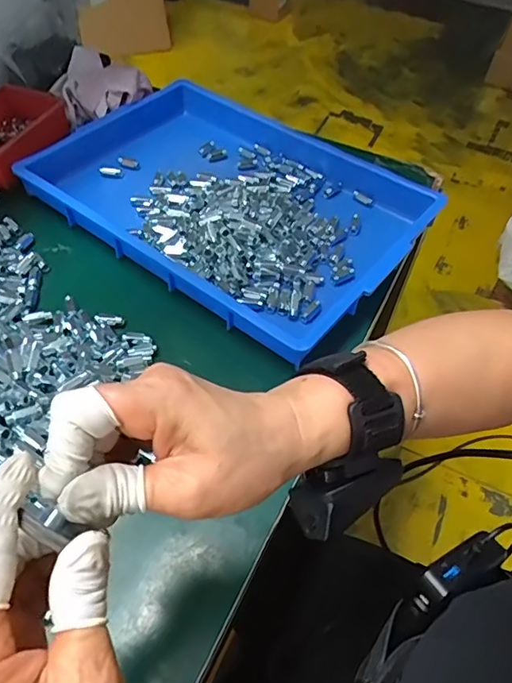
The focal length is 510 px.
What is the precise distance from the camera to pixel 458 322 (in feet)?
1.01

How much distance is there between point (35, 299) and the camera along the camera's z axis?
0.53 meters

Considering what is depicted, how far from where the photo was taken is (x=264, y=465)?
0.759 ft

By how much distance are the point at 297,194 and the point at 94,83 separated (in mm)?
317

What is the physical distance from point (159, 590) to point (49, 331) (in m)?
0.26

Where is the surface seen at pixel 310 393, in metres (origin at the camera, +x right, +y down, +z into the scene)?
(0.028, 0.027, 0.262)

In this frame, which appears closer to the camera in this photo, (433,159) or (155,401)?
(155,401)

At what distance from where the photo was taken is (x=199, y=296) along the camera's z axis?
1.682ft

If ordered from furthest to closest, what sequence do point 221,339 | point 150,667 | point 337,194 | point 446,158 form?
point 446,158
point 337,194
point 221,339
point 150,667

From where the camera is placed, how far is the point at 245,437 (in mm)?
225

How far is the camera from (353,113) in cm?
236.1

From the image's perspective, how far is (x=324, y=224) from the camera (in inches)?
23.83

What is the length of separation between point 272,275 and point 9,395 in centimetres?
27.6

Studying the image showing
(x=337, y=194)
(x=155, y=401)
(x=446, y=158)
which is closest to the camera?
(x=155, y=401)

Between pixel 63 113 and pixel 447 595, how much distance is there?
0.69m

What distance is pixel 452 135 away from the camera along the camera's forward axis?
2.35 metres

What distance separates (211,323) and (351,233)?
0.21 metres

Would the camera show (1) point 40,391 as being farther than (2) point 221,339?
No

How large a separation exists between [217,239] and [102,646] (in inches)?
17.16

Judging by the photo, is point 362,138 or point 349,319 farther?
point 362,138

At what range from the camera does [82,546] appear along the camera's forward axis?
20.1 centimetres

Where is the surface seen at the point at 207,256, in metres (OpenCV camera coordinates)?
(-0.052, -0.091, 0.553)

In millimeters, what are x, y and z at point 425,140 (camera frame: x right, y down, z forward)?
(717, -846, 2171)
